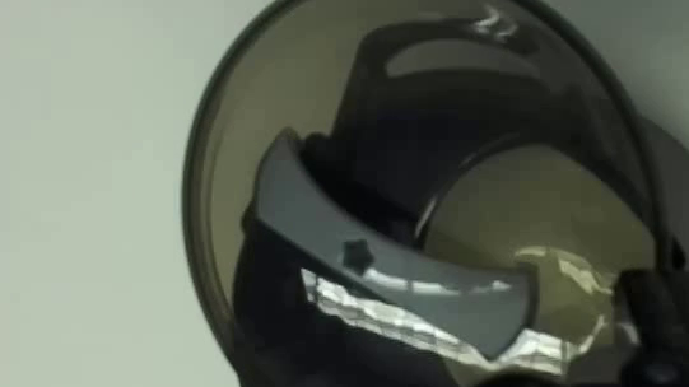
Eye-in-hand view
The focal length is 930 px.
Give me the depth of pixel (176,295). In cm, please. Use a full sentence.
The camera is separated from pixel (176,295) by 34.2 centimetres.

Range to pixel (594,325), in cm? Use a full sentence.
In camera coordinates, pixel (594,325) has a depth of 16.9 centimetres.

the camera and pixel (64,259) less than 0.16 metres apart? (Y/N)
N.

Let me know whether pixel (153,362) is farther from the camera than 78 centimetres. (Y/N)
N.

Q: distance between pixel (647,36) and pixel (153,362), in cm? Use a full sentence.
Measured point to point, pixel (647,36) and pixel (153,362) are 21.5 centimetres apart.

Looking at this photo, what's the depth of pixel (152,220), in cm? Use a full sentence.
The distance between the lens and pixel (152,220) is 34.1 centimetres.

